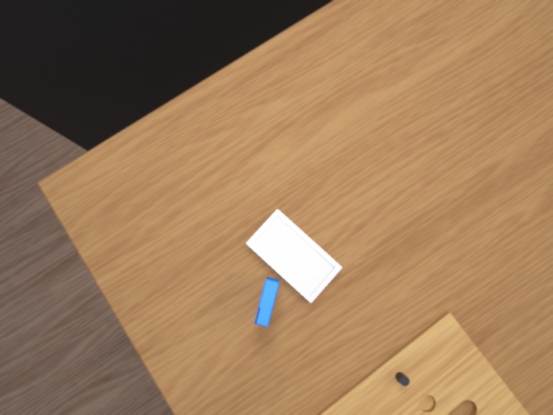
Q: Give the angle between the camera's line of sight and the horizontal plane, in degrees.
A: 82 deg.
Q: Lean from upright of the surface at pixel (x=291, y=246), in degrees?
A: 90 deg.
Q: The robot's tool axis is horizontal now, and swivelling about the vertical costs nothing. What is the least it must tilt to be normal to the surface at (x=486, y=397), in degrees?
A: 90 deg.
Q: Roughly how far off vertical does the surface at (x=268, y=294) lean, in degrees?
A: 90 deg.
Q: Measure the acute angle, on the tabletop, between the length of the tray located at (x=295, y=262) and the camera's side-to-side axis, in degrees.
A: 42 deg.
